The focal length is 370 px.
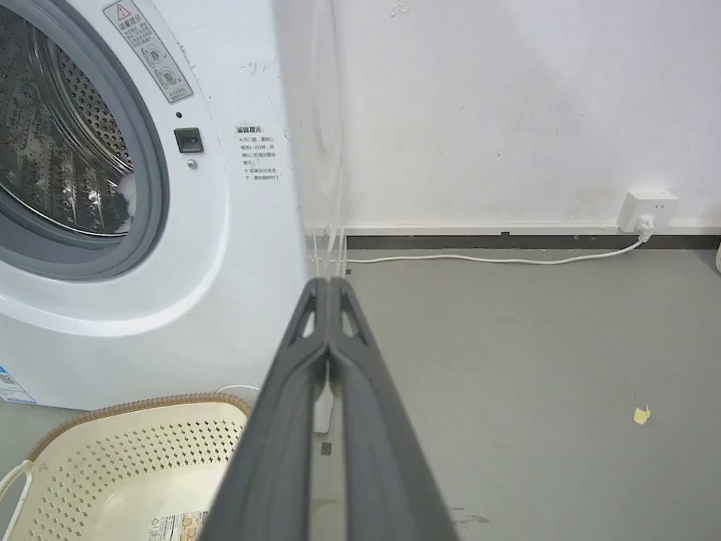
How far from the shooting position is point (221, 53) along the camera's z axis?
255mm

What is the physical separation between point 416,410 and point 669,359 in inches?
18.99

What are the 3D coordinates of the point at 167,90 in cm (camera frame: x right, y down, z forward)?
(-16.3, -15.3, 28.8)

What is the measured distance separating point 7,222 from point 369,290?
2.224ft

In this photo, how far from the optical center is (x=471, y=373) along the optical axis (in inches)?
27.40

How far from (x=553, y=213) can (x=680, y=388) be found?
435mm

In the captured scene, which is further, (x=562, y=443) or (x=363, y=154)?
(x=363, y=154)

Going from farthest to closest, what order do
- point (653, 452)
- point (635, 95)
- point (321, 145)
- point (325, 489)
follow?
point (635, 95) > point (653, 452) > point (325, 489) > point (321, 145)

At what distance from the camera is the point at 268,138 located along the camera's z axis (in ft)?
0.96

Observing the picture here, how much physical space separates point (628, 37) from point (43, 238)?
1044 mm

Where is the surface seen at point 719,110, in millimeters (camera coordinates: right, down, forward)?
(727, -325, 779)

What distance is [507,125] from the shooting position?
2.631ft

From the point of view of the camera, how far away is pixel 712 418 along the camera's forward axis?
622 mm

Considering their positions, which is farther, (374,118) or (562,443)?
(374,118)

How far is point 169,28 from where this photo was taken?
24.5cm

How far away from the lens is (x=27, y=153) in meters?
0.49

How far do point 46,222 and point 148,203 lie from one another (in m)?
0.27

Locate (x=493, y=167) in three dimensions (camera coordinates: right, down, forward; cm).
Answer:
(29.7, -23.4, 85.5)

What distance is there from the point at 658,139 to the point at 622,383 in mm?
523

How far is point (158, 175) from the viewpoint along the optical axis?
1.096 ft

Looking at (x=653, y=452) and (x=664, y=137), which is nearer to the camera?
(x=653, y=452)

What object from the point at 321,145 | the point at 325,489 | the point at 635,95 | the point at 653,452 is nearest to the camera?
the point at 321,145

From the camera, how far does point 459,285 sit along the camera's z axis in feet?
2.90
